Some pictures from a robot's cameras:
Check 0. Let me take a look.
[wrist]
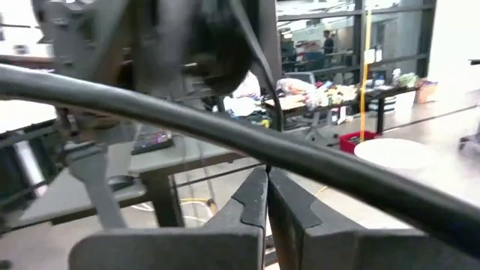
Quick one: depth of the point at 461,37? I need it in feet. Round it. 13
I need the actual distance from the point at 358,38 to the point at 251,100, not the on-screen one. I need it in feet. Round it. 8
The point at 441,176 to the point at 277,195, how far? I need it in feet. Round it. 9
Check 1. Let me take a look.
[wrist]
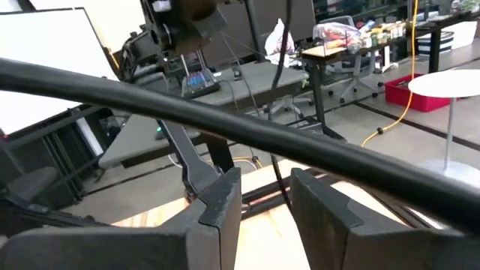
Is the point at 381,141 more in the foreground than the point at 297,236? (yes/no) no
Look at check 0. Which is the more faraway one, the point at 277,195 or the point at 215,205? point at 215,205
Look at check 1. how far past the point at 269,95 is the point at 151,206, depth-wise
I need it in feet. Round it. 4
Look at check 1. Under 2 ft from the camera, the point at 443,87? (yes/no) no
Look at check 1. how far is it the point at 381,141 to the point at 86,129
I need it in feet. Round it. 10
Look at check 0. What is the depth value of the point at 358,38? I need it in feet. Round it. 13
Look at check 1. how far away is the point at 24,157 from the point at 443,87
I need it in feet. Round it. 10
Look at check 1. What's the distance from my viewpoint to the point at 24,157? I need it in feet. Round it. 7
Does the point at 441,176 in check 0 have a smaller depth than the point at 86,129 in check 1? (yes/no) yes
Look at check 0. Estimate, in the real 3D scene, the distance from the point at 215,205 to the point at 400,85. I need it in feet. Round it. 7
